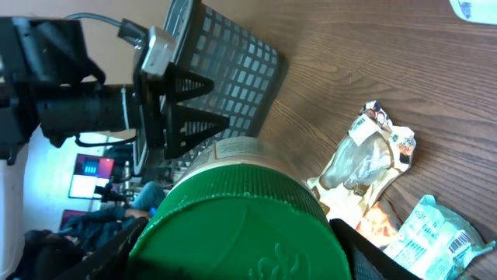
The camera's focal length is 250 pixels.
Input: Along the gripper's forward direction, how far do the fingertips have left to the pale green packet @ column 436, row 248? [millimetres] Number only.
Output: 137
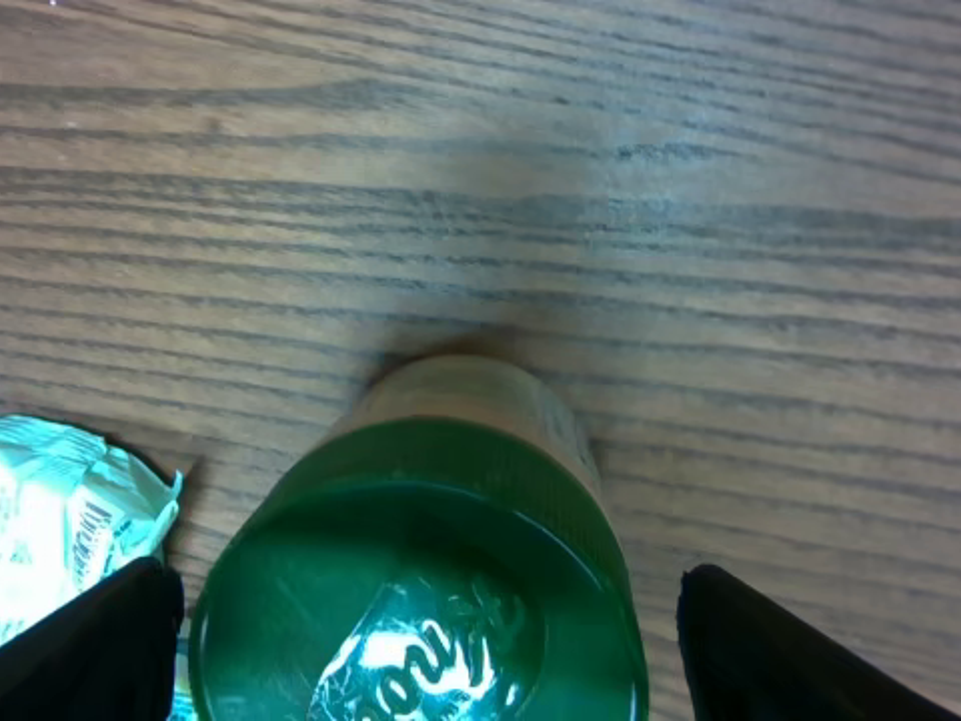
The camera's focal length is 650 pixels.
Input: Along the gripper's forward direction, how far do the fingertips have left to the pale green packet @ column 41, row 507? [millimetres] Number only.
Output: 62
